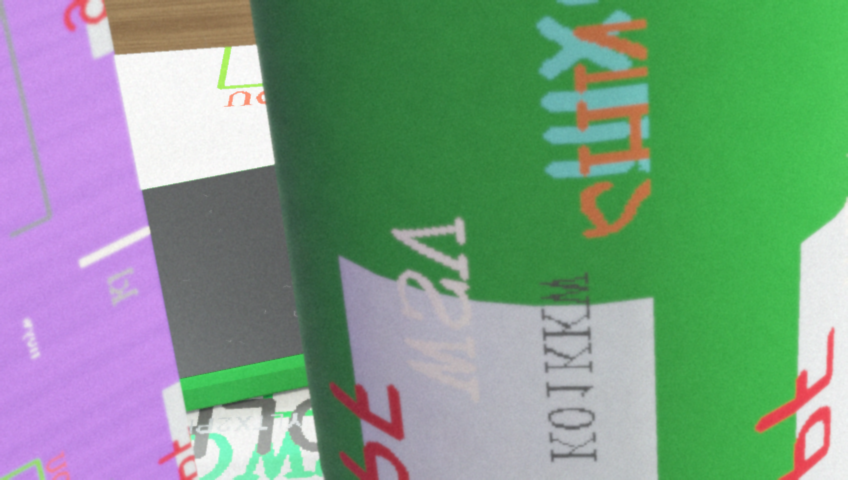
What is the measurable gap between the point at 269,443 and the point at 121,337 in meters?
0.150

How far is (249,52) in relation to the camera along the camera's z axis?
1.704 feet

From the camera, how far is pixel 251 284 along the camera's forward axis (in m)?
0.416

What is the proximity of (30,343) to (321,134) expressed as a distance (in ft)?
0.164

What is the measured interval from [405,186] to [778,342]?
57 millimetres

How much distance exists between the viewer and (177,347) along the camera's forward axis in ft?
1.312

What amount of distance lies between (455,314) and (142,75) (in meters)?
0.272

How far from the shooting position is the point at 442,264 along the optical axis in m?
0.255

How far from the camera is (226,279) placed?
41.9 centimetres

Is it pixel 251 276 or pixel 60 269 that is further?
pixel 251 276

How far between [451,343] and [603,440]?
25 millimetres

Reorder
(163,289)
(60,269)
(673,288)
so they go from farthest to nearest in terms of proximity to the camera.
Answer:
(163,289)
(673,288)
(60,269)

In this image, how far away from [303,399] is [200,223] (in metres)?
0.061

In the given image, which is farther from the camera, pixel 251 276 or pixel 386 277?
pixel 251 276

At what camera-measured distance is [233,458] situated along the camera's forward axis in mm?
382

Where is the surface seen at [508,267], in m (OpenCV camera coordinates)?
(0.011, 0.004, 0.252)

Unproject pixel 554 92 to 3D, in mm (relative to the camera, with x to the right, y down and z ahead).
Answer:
(16, -18, 236)

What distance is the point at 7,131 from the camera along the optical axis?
0.706ft

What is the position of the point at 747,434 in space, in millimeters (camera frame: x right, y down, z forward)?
(45, 27, 272)

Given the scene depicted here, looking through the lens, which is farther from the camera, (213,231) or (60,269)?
(213,231)

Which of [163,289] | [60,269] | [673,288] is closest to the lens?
[60,269]

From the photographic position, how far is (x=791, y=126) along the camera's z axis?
24.9 cm

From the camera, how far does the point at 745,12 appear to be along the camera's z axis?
0.771ft
